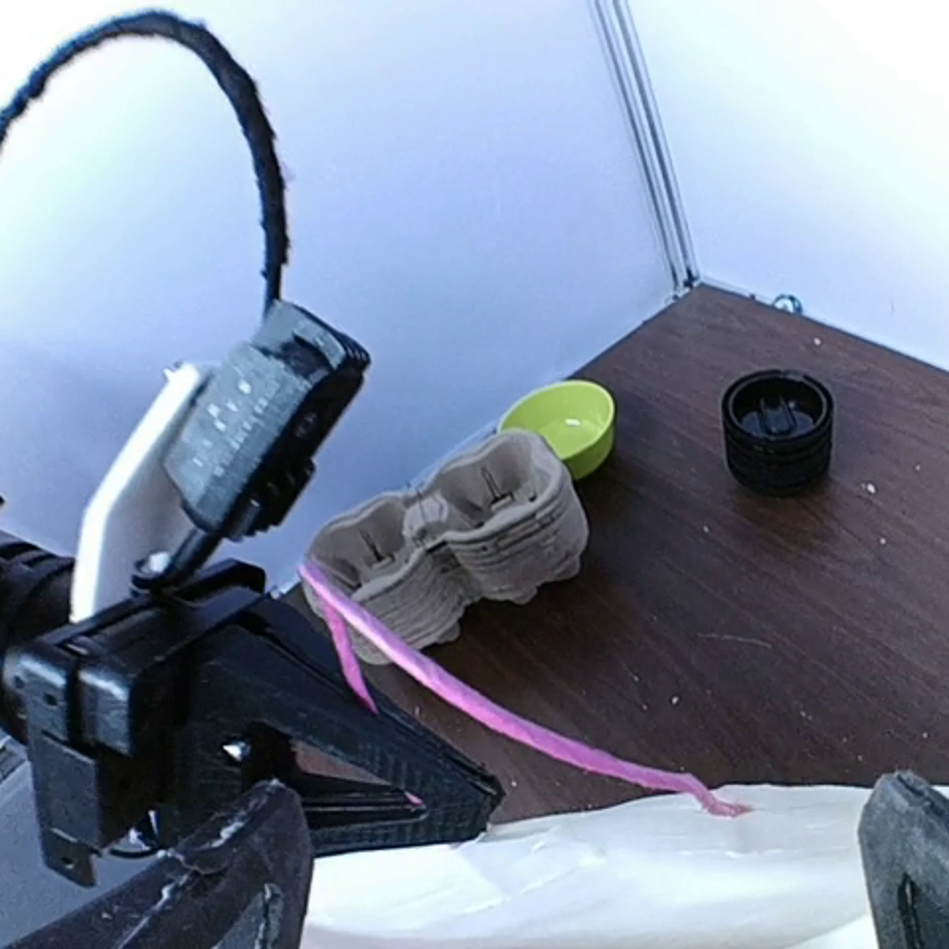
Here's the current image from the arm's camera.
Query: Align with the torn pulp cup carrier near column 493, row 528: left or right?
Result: Left.
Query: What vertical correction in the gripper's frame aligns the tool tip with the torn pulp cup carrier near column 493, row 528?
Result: 5.1 inches down.
